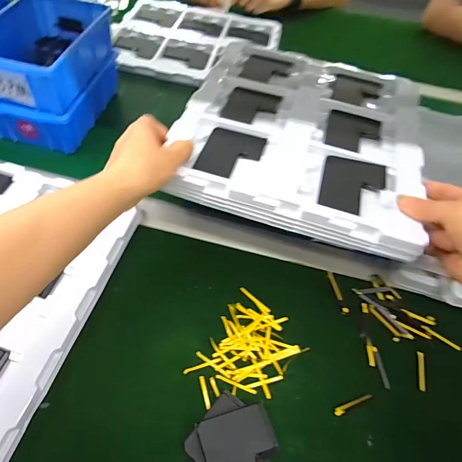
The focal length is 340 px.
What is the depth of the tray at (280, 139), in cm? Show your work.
Endpoints: (167, 132), (425, 195)
True size ≈ 33.4 cm
Size in pixels = √((425 − 167)² + (195 − 132)²) = 266 px
Depth = focal length × true size ÷ size in pixels = 340 × 33.4 ÷ 266 = 42.7 cm
